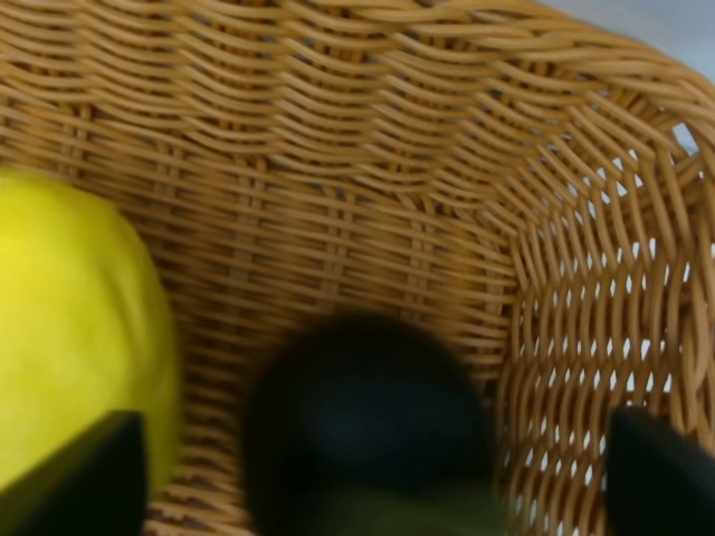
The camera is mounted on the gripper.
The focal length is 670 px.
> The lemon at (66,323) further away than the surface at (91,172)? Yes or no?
No.
